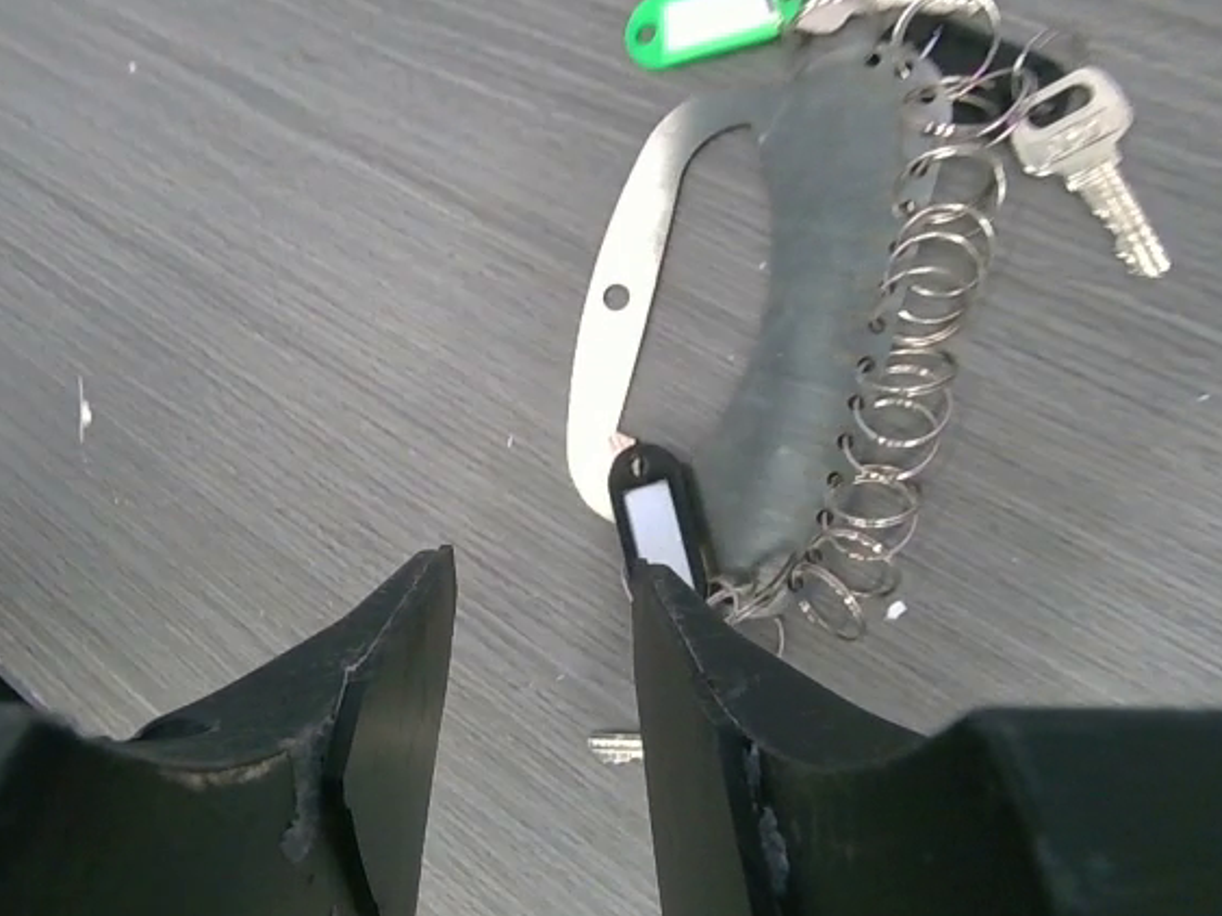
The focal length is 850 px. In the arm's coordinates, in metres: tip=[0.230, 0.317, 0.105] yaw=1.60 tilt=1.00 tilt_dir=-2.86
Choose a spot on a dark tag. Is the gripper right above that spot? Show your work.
Dark tag: pixel (656, 519)
Going straight down, the gripper lands at: (661, 571)
Offset right in the picture ≈ 0.001 m
Offset up in the picture ≈ 0.014 m
Picture right, in the arm's axes = (cos(yaw), sin(yaw)) = (cos(1.60), sin(1.60)) = (-0.029, 1.000)
Picture up, in the arm's axes = (-sin(yaw), cos(yaw)) = (-1.000, -0.029)
Move = offset right · picture right + offset up · picture up = 0.001 · (-0.029, 1.000) + 0.014 · (-1.000, -0.029) = (-0.014, 0.001) m
New position = tip + move = (0.230, 0.317) + (-0.014, 0.001) = (0.216, 0.318) m
Distance to move = √((-0.014)² + 0.001²) = 0.014 m
Lined up (within 0.02 m)? 0.014 < 0.02, so yes
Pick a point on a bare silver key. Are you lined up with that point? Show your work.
Bare silver key: pixel (1082, 133)
Going straight down, the gripper lands at: (661, 571)
Offset right in the picture ≈ 0.105 m
Offset up in the picture ≈ 0.106 m
Picture right, in the arm's axes = (cos(yaw), sin(yaw)) = (cos(1.60), sin(1.60)) = (-0.029, 1.000)
Picture up, in the arm's axes = (-sin(yaw), cos(yaw)) = (-1.000, -0.029)
Move = offset right · picture right + offset up · picture up = 0.105 · (-0.029, 1.000) + 0.106 · (-1.000, -0.029) = (-0.109, 0.102) m
New position = tip + move = (0.230, 0.317) + (-0.109, 0.102) = (0.121, 0.419) m
Distance to move = √((-0.109)² + 0.102²) = 0.149 m
Lined up (within 0.02 m)? 0.149 ≥ 0.02, so no
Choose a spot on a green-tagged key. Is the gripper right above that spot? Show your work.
Green-tagged key: pixel (715, 7)
Going straight down, the gripper lands at: (661, 571)
Offset right in the picture ≈ 0.018 m
Offset up in the picture ≈ 0.154 m
Picture right, in the arm's axes = (cos(yaw), sin(yaw)) = (cos(1.60), sin(1.60)) = (-0.029, 1.000)
Picture up, in the arm's axes = (-sin(yaw), cos(yaw)) = (-1.000, -0.029)
Move = offset right · picture right + offset up · picture up = 0.018 · (-0.029, 1.000) + 0.154 · (-1.000, -0.029) = (-0.155, 0.014) m
New position = tip + move = (0.230, 0.317) + (-0.155, 0.014) = (0.075, 0.331) m
Distance to move = √((-0.155)² + 0.014²) = 0.156 m
Lined up (within 0.02 m)? 0.156 ≥ 0.02, so no
